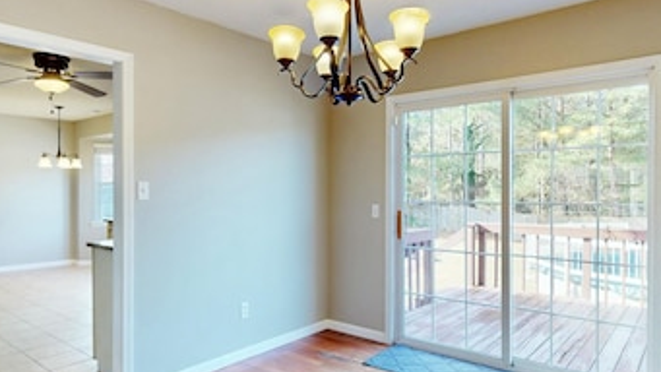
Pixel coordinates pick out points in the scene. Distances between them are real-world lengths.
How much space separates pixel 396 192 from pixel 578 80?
1.63 metres

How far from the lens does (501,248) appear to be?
3.61m

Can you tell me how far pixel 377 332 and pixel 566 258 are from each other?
1700mm

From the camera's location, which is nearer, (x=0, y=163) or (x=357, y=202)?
(x=357, y=202)

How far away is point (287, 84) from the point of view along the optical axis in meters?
4.19

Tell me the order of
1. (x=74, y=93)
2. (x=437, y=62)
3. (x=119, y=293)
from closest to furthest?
(x=119, y=293)
(x=437, y=62)
(x=74, y=93)

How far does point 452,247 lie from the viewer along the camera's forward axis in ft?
12.8

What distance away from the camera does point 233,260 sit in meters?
3.79

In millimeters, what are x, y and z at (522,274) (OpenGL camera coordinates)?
(1389, -639, -3526)

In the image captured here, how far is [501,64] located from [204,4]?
2.11m

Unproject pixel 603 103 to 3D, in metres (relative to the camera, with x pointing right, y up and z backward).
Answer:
(1.78, 0.53, -3.18)

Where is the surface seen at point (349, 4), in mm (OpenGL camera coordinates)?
(83, 757, -2064)

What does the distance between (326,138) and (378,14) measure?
1.43m

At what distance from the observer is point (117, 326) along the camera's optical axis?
311 cm

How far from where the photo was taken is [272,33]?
2.13 meters

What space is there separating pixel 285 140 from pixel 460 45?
1.60 meters

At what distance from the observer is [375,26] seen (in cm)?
363

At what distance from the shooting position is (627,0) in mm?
3020

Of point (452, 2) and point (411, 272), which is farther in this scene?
point (411, 272)

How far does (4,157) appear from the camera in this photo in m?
7.87

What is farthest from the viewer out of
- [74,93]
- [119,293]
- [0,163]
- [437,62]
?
[0,163]

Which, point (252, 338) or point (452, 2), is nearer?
point (452, 2)

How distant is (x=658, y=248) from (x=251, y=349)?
115 inches
